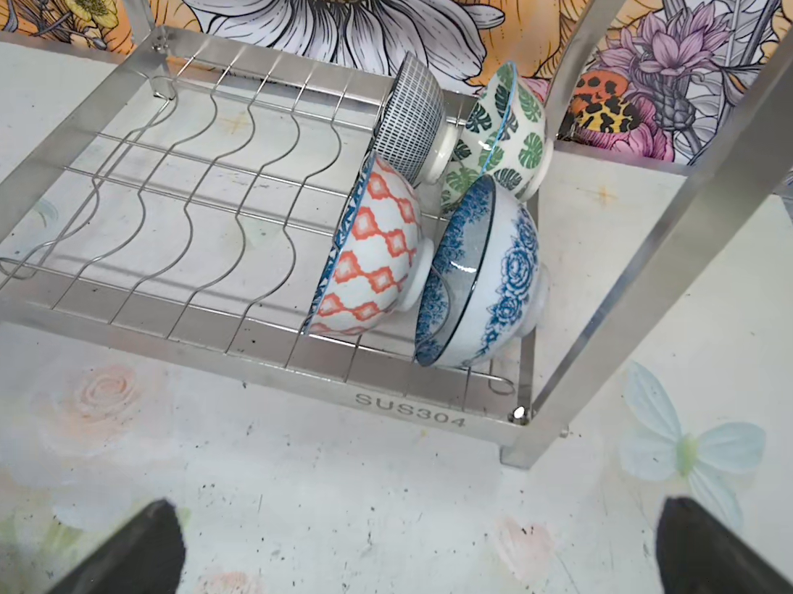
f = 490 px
(1) I need to know whether the blue floral bowl seen at <488, 285> is less than 8 centimeters from the hand's fingertips. Answer yes or no.
Solution: no
